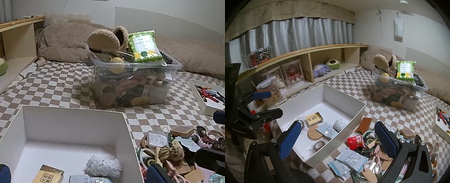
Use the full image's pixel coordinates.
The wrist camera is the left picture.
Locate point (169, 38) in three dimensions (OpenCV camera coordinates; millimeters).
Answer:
(486, -444, 1256)

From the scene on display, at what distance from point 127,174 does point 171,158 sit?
0.540 ft

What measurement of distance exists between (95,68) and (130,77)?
0.138 metres

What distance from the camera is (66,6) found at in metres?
1.202

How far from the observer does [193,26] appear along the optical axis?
134.7 centimetres

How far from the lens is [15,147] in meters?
0.314

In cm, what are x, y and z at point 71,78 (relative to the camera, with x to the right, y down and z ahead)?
(-20.9, -7.2, 83.5)

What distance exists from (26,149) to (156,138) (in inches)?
15.58

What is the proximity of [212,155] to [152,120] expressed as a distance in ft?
1.652

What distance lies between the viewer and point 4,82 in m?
0.653

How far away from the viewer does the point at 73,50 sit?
1.036 m

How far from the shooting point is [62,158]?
0.377 m

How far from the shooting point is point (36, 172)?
12.47 inches

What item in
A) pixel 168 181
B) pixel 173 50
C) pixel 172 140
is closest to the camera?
pixel 168 181

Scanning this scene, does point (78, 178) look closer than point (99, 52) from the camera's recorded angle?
Yes

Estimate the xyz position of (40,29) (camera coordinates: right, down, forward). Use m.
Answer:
(-0.525, -0.503, 1.111)

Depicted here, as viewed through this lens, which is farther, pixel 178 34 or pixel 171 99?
pixel 178 34

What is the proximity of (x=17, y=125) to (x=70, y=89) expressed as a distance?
406 millimetres

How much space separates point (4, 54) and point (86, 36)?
1.992 feet

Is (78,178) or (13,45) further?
(13,45)

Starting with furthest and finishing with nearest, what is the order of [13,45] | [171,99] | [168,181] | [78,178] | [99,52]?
[13,45], [171,99], [99,52], [78,178], [168,181]

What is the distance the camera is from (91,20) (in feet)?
4.203

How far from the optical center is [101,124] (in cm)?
41.7
